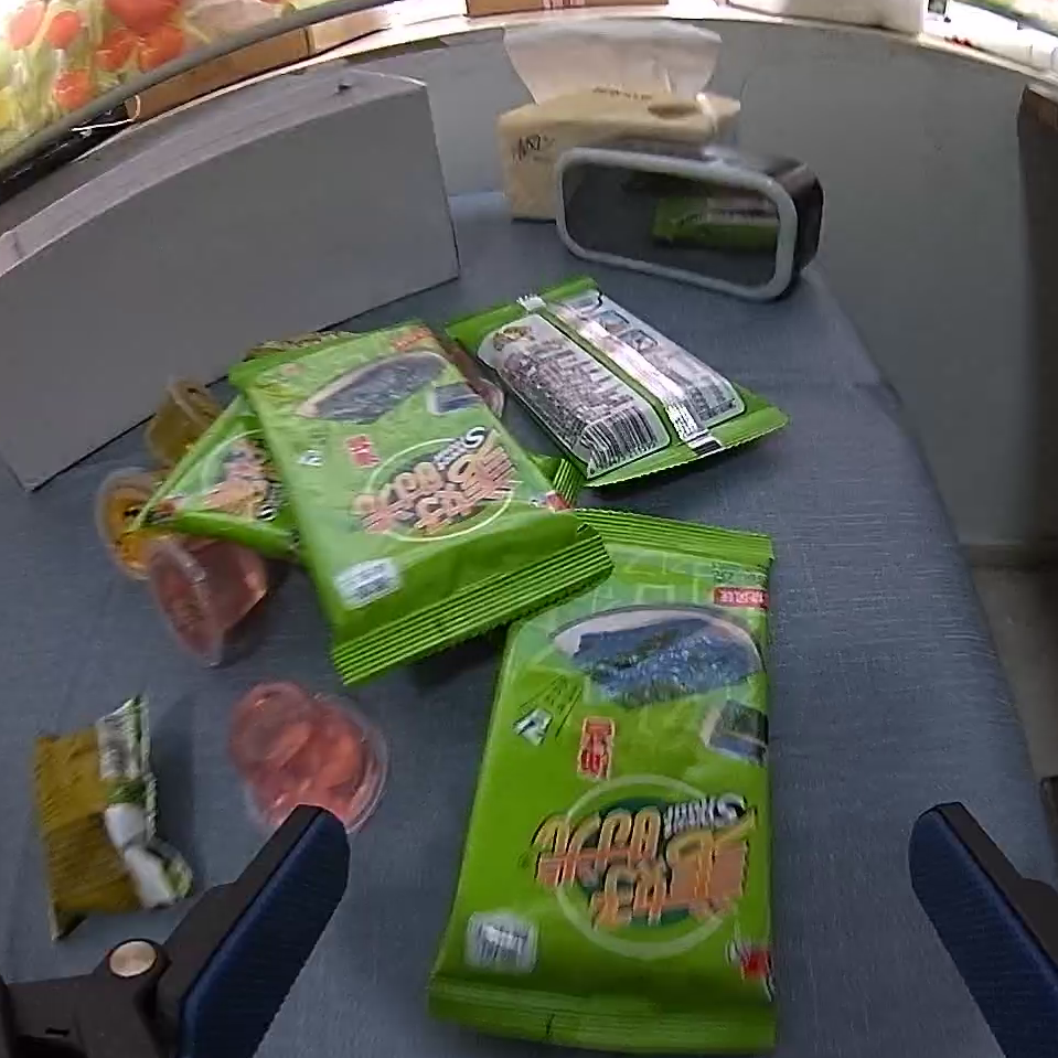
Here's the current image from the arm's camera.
Prompt: After exchanging the two side halves of this picture, would the right half contain the part of the white box at pixel x=288, y=205?
Response: Yes.

Prompt: Hooking the white box at pixel x=288, y=205 and towing it rightward across the picture would take it which way, toward the centre or away from the centre?
Response: Toward the centre.

